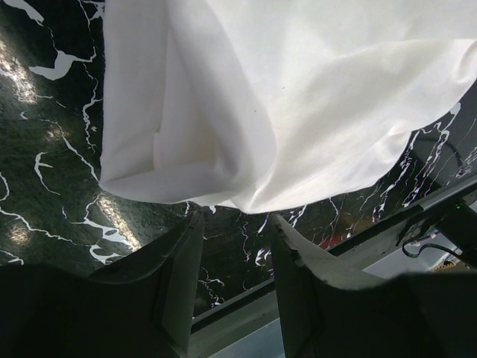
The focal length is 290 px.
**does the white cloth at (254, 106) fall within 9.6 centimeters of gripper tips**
Yes.

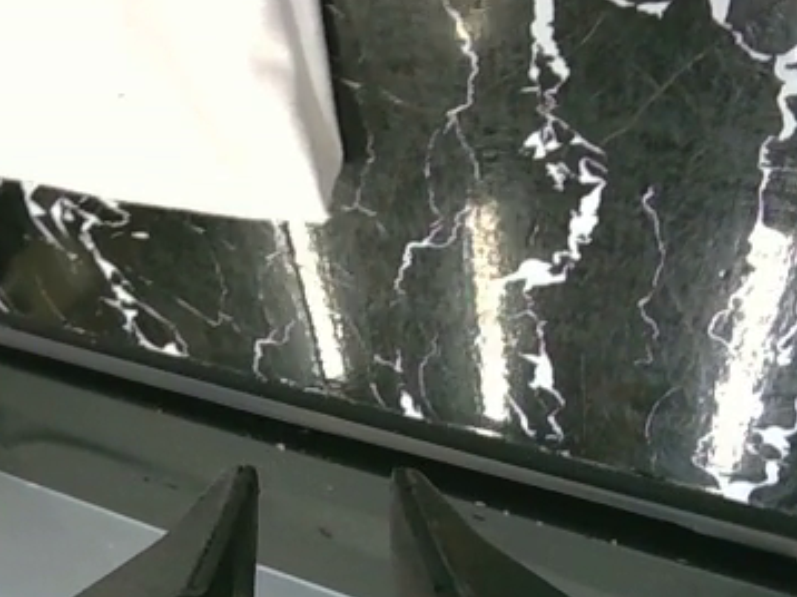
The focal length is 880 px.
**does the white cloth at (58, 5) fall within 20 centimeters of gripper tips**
Yes.

